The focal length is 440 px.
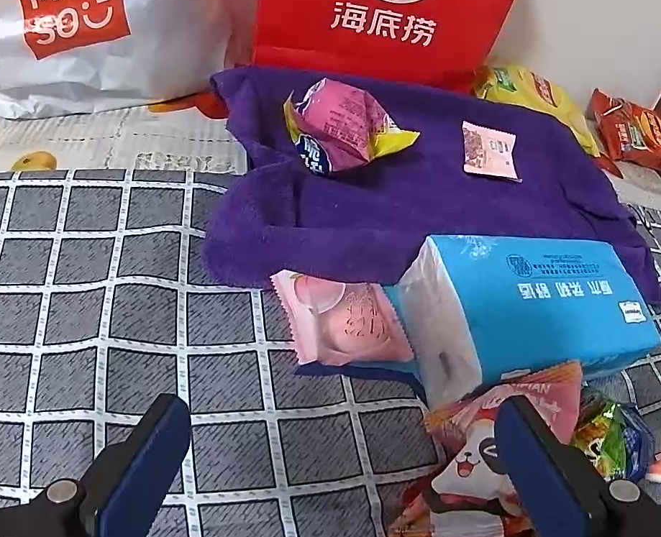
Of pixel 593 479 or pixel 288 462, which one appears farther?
pixel 288 462

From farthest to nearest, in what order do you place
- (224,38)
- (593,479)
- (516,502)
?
(224,38) → (516,502) → (593,479)

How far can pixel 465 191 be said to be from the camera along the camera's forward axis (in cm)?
35.0

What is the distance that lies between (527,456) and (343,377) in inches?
5.79

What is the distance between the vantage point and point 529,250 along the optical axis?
23.8 centimetres

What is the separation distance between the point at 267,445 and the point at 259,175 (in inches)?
6.12

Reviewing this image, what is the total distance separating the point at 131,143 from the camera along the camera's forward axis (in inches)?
12.30

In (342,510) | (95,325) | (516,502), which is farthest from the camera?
(95,325)

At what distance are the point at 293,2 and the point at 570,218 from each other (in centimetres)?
31.4

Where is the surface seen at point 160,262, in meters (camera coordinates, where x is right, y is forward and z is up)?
(-0.099, 0.244, 0.004)

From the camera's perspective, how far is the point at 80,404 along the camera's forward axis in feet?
0.60

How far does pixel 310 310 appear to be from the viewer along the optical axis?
21.5cm

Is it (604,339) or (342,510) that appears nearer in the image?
(342,510)

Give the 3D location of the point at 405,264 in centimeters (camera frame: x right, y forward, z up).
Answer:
(4.4, 26.0, 0.2)

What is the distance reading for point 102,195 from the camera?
0.856 feet

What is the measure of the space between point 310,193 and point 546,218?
0.688 feet

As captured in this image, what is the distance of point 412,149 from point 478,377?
24.2cm

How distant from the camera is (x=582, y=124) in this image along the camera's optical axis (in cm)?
47.4

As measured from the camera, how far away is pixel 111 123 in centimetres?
33.0

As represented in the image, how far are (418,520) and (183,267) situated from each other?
0.18 metres

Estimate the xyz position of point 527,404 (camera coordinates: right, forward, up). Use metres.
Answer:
(0.049, 0.098, -0.034)

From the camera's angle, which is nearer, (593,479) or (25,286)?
(593,479)

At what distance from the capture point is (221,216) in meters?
0.24
